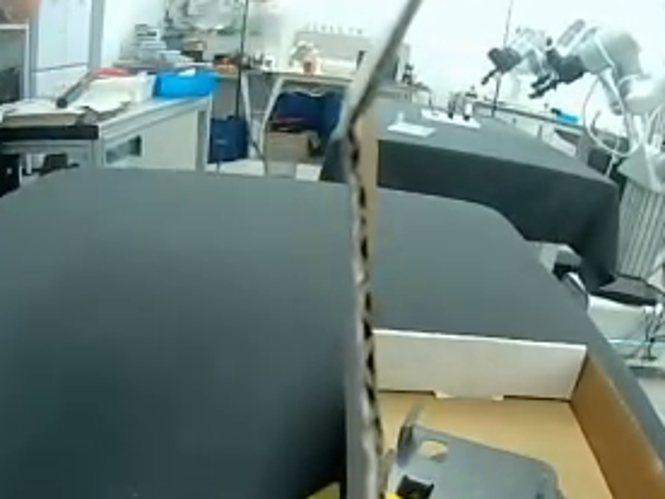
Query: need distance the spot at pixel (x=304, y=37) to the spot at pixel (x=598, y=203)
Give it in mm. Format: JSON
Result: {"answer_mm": 3730}
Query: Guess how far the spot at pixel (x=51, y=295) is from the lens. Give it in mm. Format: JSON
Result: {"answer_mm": 365}
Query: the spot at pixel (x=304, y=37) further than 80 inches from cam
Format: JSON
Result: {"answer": true}
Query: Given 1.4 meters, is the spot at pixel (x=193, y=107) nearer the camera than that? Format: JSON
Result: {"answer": false}
